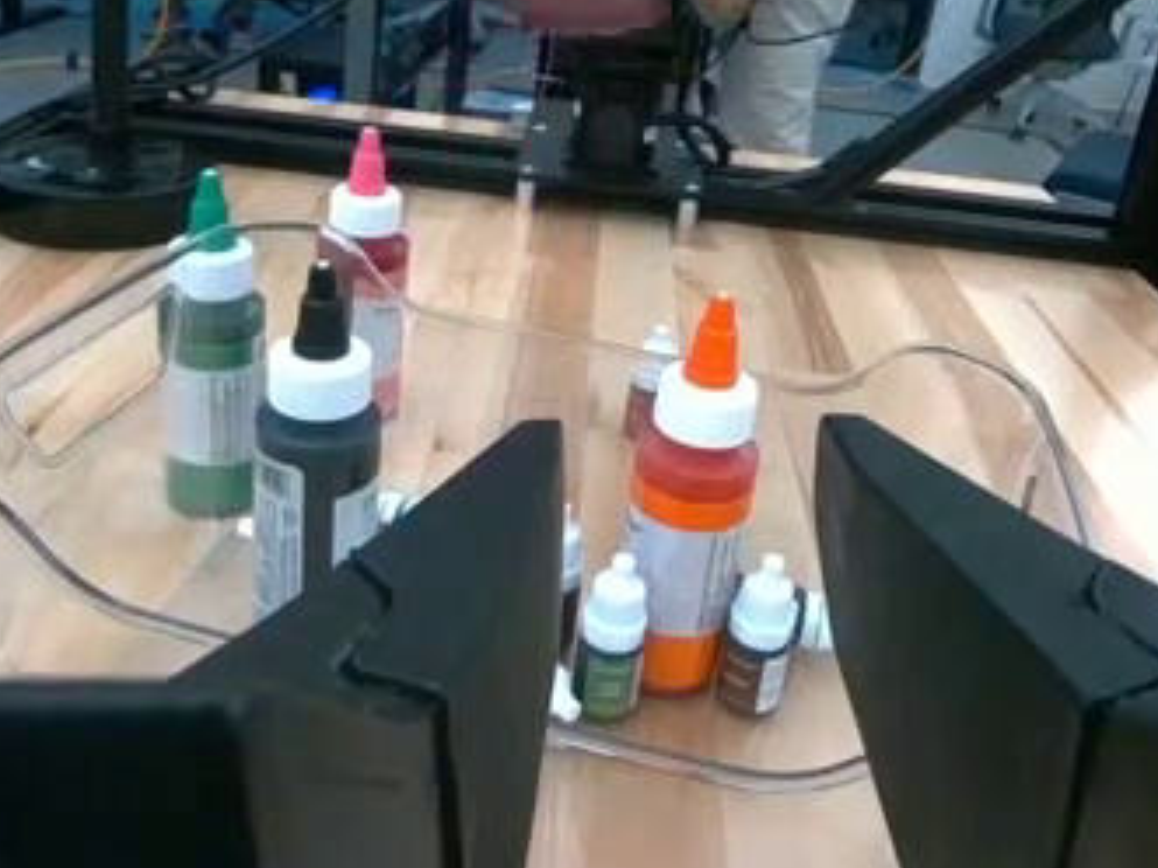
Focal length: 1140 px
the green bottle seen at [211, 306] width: 3cm
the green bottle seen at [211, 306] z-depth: 37cm
